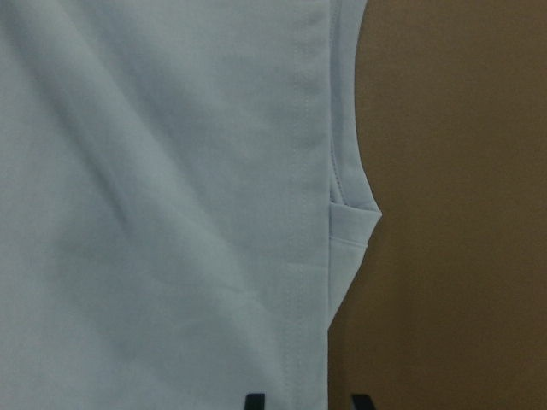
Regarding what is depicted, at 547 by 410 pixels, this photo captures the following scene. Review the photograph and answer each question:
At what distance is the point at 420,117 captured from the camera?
0.23 metres

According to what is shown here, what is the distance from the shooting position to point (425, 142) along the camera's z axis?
0.739ft

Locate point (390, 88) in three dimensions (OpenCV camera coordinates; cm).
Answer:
(6.7, -6.7, 22.8)

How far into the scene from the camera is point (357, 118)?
0.728ft

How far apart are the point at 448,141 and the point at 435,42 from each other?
0.06 m

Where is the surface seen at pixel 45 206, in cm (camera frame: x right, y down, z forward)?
(-10.8, 0.1, 18.7)

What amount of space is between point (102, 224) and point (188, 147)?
0.183 ft

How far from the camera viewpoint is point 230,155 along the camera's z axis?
0.672ft

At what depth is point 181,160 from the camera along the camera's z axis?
0.658 feet

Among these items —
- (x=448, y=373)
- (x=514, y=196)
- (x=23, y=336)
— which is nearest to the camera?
(x=23, y=336)

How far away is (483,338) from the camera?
0.687 ft

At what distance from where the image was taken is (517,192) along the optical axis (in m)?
0.23

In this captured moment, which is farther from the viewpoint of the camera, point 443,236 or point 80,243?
point 443,236

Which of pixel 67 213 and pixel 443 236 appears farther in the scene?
pixel 443 236

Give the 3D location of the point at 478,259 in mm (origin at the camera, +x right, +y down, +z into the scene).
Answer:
(112, 31, 217)

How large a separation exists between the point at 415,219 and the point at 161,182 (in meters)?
0.14

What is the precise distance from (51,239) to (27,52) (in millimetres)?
97

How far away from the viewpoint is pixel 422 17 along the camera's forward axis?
240 millimetres

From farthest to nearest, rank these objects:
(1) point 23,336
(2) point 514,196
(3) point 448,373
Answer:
(2) point 514,196 > (3) point 448,373 > (1) point 23,336

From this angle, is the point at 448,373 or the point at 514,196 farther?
the point at 514,196

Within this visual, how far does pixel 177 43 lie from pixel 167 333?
0.15 m

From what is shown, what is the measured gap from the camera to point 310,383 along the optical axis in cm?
18.9
